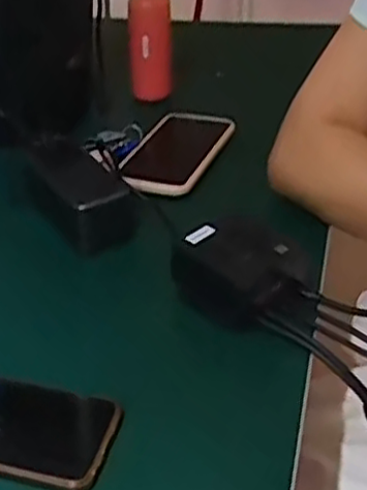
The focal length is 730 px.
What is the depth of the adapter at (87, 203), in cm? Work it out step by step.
Edges: (35, 145), (125, 242)
Real size ≈ 12.2 cm
Size in pixels = sqrt((125 - 35)^2 + (242 - 145)^2) = 132 px
Depth = focal length * real size / size in pixels = 730 * 12.2 / 132 = 67.5 cm
